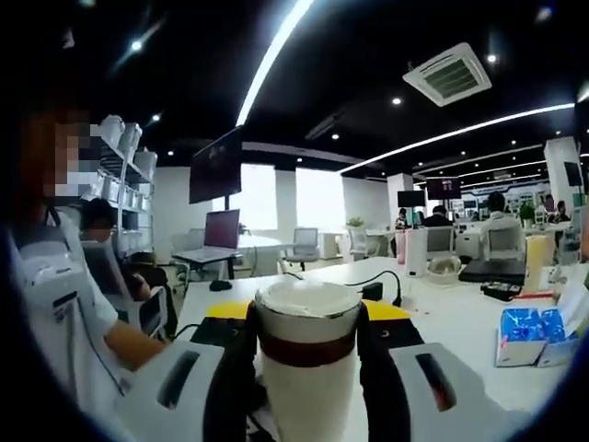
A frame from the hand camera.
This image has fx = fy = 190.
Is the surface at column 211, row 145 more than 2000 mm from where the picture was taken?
no
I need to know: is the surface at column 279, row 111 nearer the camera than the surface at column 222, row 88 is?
no
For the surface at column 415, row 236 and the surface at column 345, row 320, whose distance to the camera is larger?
the surface at column 415, row 236
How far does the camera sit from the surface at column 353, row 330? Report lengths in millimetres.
roughly 89 mm
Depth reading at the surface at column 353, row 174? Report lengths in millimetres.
roughly 5960 mm
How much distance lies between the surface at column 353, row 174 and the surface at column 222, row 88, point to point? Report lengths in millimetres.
roughly 4697 mm
